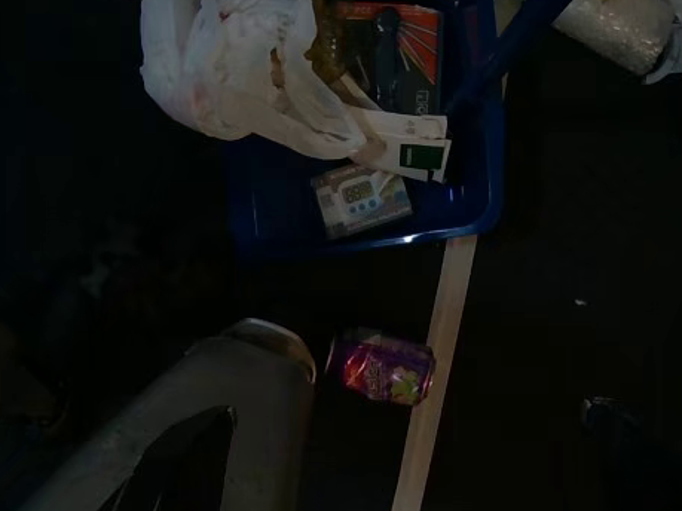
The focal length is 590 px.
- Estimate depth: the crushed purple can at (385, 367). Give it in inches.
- About 22.8 in
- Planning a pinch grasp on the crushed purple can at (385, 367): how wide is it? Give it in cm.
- About 6.3 cm
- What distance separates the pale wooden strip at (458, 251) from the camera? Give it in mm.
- About 621 mm
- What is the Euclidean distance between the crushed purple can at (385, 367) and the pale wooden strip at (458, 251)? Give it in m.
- About 0.147 m
